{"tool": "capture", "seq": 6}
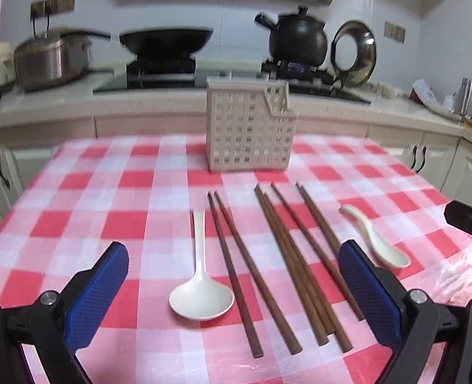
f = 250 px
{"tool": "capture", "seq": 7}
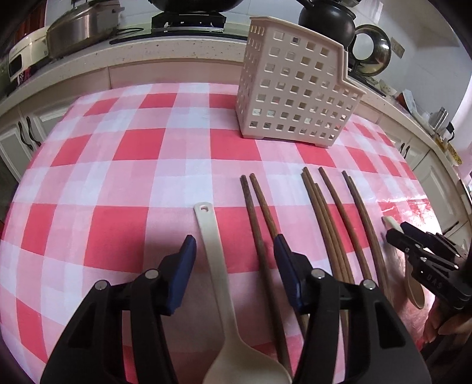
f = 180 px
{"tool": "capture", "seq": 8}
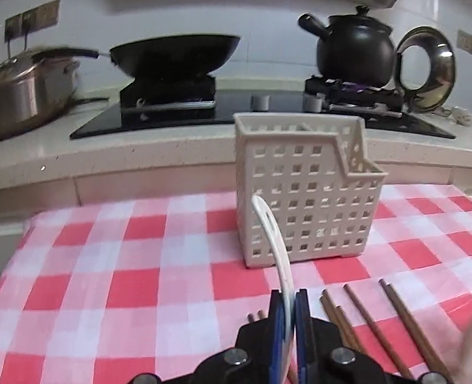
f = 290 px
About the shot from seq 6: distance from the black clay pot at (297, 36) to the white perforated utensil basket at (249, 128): 20 inches.
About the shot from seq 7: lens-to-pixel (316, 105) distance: 7 inches.
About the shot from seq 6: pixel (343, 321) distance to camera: 8 inches.
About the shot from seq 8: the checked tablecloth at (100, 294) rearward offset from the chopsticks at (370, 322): 2 inches.
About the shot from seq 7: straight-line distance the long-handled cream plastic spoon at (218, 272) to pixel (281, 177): 5 inches.
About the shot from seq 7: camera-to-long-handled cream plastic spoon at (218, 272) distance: 5 inches.
